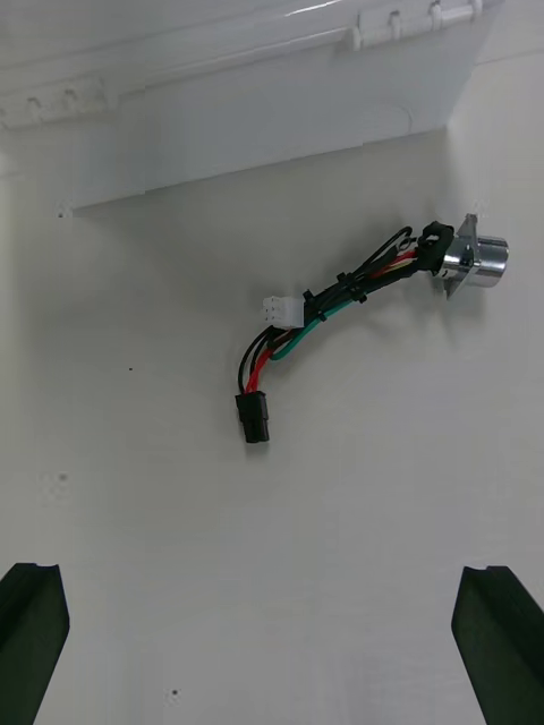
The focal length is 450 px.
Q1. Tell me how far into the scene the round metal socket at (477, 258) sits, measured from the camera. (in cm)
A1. 21.0 cm, roughly.

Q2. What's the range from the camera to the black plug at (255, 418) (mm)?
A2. Estimated at 230 mm.

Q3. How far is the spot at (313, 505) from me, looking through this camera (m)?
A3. Close to 0.231 m.

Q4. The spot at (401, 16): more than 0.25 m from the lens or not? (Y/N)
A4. N

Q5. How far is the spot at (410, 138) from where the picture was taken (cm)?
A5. The camera is 26.6 cm from the spot at (410, 138).

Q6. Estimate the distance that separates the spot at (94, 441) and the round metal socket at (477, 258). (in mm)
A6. Somewhere around 220 mm.

